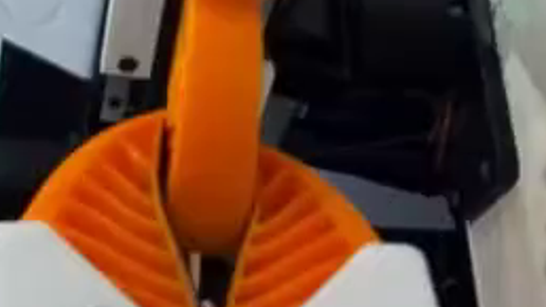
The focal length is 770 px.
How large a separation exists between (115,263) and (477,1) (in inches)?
12.72

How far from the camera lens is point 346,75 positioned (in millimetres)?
386

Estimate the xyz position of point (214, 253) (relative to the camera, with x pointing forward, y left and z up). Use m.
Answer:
(0.170, 0.013, -0.022)

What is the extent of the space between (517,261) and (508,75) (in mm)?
93

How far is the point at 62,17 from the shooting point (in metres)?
0.29

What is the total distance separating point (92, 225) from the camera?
0.528ft

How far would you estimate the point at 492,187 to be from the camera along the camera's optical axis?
391 millimetres

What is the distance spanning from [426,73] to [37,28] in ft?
0.67

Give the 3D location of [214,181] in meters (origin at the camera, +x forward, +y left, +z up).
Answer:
(0.173, 0.013, -0.006)

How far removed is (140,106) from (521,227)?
20.0cm

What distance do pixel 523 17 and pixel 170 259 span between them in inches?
11.26

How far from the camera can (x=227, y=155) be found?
0.17 metres

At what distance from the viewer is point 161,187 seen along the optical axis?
172mm

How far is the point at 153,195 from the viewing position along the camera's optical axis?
0.17 m

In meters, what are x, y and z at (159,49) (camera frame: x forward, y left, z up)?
(0.279, 0.041, 0.038)

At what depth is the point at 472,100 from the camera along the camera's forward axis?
40.8cm

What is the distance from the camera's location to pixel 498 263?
0.41 metres
